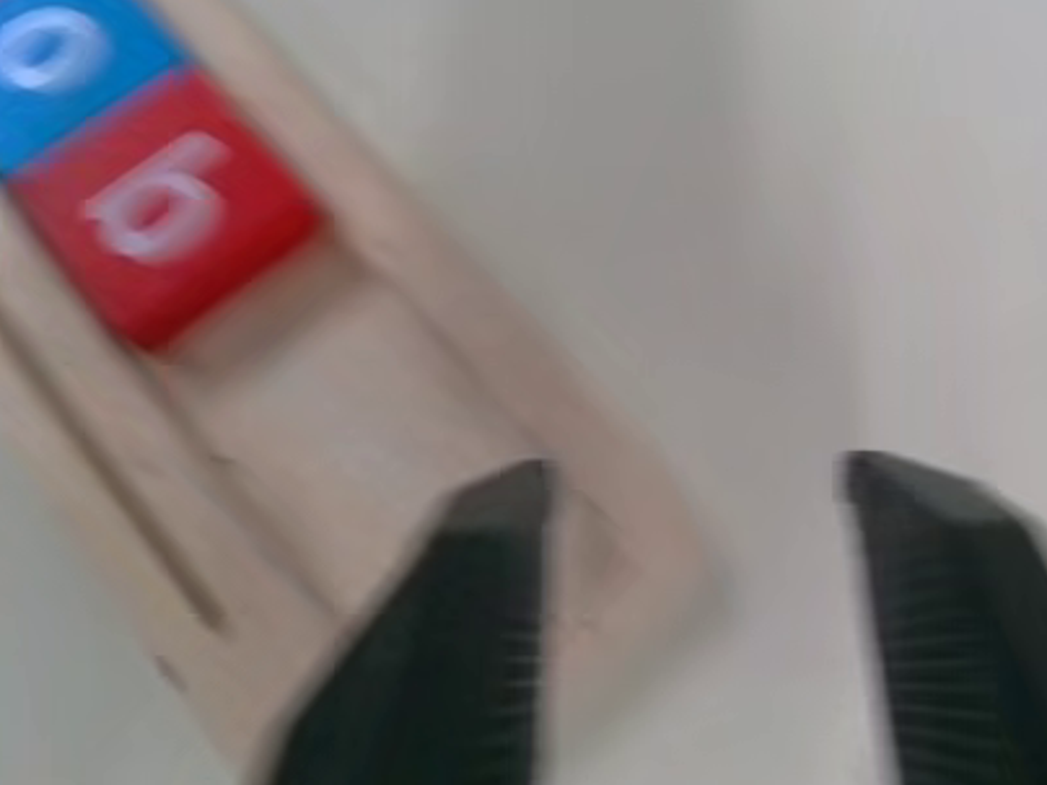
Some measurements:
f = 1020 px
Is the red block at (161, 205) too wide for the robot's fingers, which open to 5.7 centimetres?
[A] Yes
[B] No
[B]
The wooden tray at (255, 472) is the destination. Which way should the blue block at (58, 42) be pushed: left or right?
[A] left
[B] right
[B]
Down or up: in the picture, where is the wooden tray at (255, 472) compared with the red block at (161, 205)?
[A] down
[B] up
[A]
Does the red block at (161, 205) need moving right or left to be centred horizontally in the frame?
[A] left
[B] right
[B]
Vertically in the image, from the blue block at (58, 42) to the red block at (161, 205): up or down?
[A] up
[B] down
[B]
